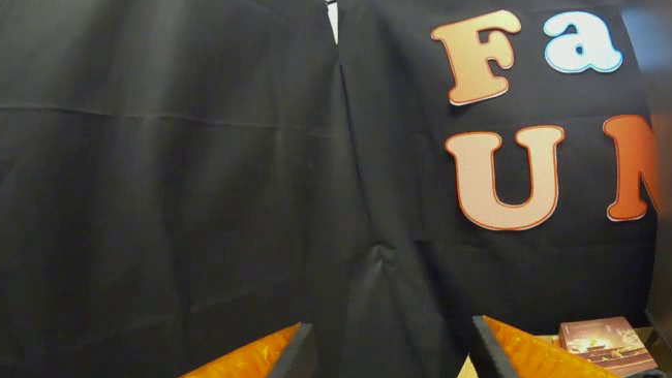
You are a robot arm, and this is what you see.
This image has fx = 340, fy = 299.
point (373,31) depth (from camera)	101.7 cm
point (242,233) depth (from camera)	65.2 cm
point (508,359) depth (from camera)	9.8 cm
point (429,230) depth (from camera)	98.5 cm
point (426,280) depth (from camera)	99.3 cm
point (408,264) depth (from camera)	98.7 cm
